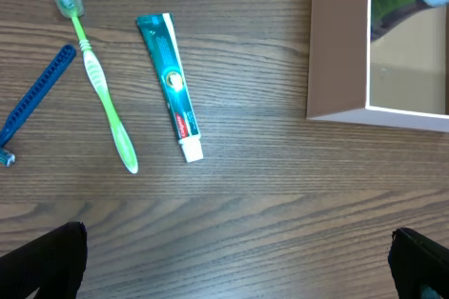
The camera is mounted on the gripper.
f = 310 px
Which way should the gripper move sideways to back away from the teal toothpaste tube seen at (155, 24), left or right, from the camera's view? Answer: right
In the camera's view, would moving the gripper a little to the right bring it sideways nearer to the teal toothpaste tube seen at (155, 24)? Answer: no
